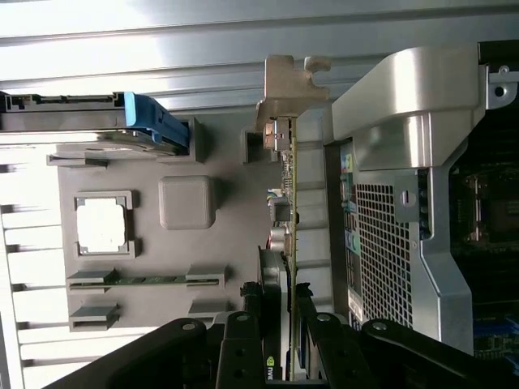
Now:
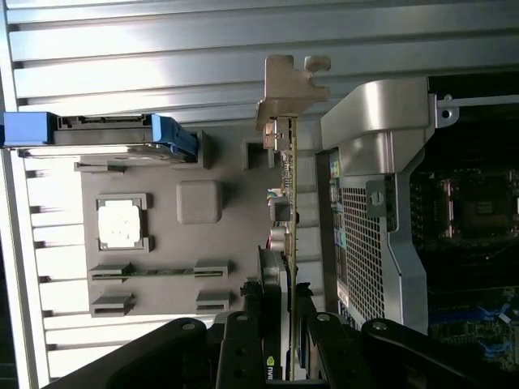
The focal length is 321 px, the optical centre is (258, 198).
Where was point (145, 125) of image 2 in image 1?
[117, 106]
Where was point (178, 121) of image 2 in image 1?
[169, 107]
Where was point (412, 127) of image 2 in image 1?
[457, 108]
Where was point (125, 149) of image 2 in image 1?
[94, 137]
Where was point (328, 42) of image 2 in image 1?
[338, 19]
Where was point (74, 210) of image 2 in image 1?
[50, 209]
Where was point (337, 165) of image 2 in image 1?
[350, 159]
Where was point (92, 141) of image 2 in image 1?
[51, 126]
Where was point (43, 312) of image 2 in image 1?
[17, 324]
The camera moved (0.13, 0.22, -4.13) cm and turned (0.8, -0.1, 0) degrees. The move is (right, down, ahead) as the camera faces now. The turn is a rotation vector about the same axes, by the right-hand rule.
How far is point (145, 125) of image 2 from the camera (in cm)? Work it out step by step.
Same point in image 1: (117, 106)
Lens distortion: small
With the camera's turn undone = (117, 106) rotated by (-0.8, 0.1, 0) degrees = (118, 111)
Parallax in x = 118 - 145 = -27 px
Pixels from centre = 118 - 258 = -140 px
Depth = (focal length * move right - pixels from centre * move ahead) / parallax = (321 * 0.13 - (-140) * (-4.13)) / (-27) = (41.73 - 578.2) / (-27) = -536.47 / (-27) = 19.9 cm
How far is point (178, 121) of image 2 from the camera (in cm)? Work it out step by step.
Same point in image 1: (169, 107)
Lens distortion: small
With the camera's turn undone = (169, 107) rotated by (-0.8, 0.1, 0) degrees = (170, 112)
Parallax in y = 112 - 121 = -9 px, too small to triangulate
Depth by eye ≈ 35.6 cm
